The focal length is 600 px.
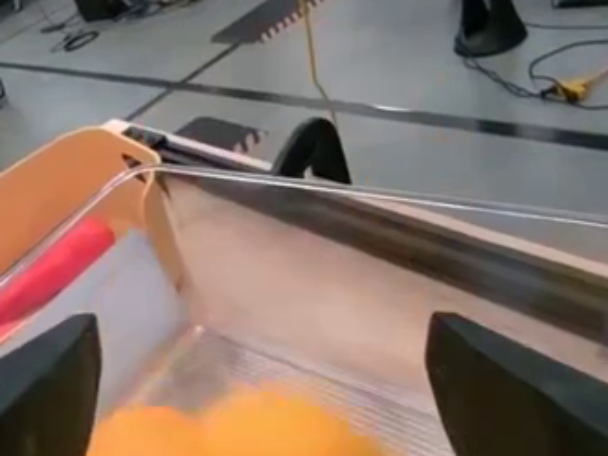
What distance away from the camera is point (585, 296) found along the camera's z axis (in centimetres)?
27.9

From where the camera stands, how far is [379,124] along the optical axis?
224.4 centimetres

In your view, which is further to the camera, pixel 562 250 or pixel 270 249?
pixel 270 249

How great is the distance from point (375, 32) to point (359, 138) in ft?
3.106

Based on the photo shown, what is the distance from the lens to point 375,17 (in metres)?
3.058

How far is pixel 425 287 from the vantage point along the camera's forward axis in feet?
1.062

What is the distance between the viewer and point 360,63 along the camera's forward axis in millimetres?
2684

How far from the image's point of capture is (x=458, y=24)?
106.78 inches

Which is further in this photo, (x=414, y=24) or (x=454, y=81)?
(x=414, y=24)

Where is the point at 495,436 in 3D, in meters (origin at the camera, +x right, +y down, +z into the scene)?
(0.027, 0.030, 0.089)

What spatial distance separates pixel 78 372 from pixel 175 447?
0.462 ft

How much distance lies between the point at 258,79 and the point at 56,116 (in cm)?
121.8

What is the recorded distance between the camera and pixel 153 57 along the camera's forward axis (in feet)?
11.726

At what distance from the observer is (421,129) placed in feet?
6.964

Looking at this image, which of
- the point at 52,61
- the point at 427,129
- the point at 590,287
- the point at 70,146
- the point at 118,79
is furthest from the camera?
the point at 52,61

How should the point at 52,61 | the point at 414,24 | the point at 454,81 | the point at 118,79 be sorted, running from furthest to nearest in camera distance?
the point at 52,61, the point at 118,79, the point at 414,24, the point at 454,81

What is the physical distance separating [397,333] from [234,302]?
0.100 metres

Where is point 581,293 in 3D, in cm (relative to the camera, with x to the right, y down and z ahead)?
(11.9, 2.9, 28.0)

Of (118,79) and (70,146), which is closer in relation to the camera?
(70,146)

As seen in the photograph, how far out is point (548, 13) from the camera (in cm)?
254.0

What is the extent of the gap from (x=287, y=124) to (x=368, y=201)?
210.2 cm

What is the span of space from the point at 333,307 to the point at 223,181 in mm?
159

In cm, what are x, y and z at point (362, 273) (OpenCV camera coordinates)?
(3.1, 2.6, 34.5)
